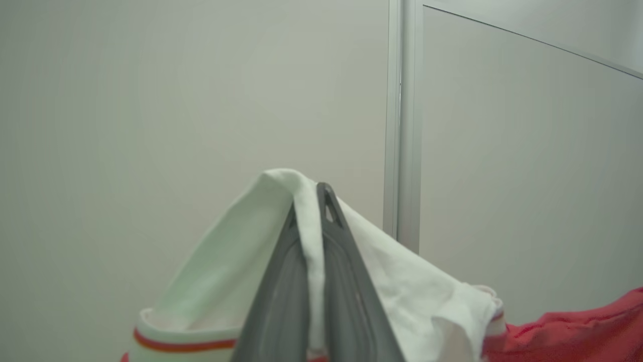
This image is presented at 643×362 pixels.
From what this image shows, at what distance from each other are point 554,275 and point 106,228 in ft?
2.744

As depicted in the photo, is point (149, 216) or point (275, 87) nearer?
point (149, 216)

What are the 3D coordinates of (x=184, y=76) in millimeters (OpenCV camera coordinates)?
(-210, -152, 375)

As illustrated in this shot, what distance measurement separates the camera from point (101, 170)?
1.102 ft

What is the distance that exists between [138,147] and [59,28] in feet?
0.639

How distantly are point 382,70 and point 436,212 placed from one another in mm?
285

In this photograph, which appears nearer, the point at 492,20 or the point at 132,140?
the point at 132,140

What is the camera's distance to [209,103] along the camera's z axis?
1.257ft

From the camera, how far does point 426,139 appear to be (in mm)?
469

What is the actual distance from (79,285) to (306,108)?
1.337 ft

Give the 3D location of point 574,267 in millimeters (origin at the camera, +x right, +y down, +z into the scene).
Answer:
(578, 210, 536)

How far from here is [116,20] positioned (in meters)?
0.342

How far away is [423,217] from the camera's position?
45.9cm

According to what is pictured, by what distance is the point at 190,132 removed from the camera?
0.374 m

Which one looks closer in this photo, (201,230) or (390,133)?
(201,230)

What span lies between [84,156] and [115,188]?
0.214 feet

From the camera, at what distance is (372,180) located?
449 millimetres

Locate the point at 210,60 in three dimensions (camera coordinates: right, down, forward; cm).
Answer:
(-17.4, -18.1, 38.4)

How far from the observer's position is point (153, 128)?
36.1 centimetres

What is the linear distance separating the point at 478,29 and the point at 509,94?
0.486 ft

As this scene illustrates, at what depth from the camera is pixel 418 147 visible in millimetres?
468
